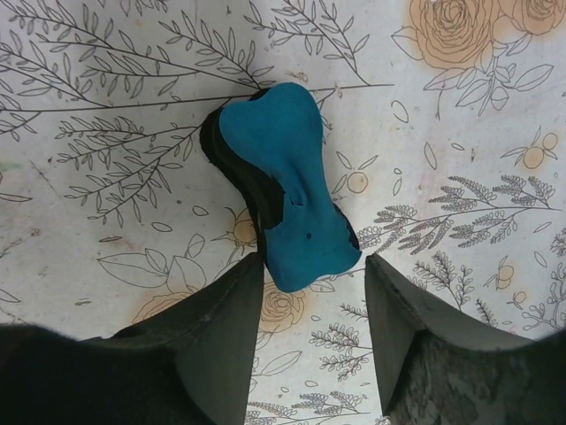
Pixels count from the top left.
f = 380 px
The blue eraser seen at [286, 181] — how far ahead of the fingertips along the approach axis?

1.0 cm along the approach axis.

If the jaws kept going straight ahead, would they pass within 1.5 cm of the blue eraser seen at [286, 181]?

No

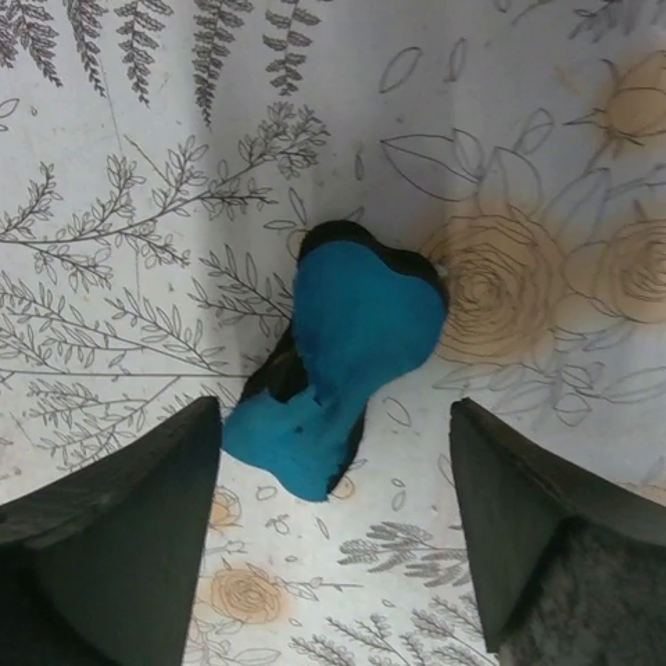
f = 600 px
The blue eraser seen at [354, 319] — how far ahead of the fingertips along the approach axis?

1.3 cm along the approach axis.

If the jaws kept going straight ahead, would they pass within 0.9 cm of the blue eraser seen at [354, 319]?

No

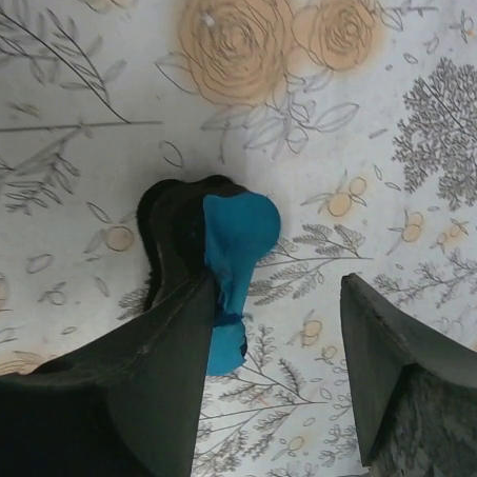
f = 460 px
The eraser seen at [238, 235] — how far ahead of the fingertips along the approach axis?

1.5 cm along the approach axis.

If the jaws kept going straight ahead, would they pass within 3 cm of the eraser seen at [238, 235]?

Yes

